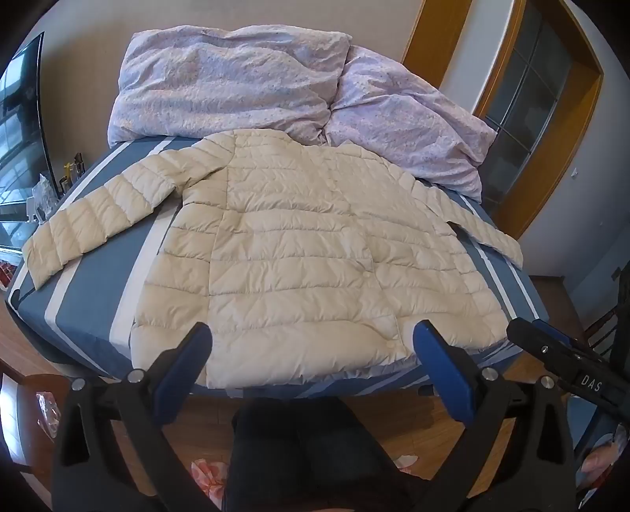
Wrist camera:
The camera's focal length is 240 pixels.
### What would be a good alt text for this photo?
A cream puffer jacket is spread out on a striped bed in front of two dark gripper arms.

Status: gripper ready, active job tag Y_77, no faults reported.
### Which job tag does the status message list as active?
Y_77

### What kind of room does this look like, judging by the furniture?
It looks like a bedroom with a wooden-framed door and a wood-look floor.

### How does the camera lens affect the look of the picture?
The wide-angle lens bends straight lines and darkens the corners of the picture.

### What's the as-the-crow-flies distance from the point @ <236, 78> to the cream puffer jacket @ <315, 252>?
0.502 m

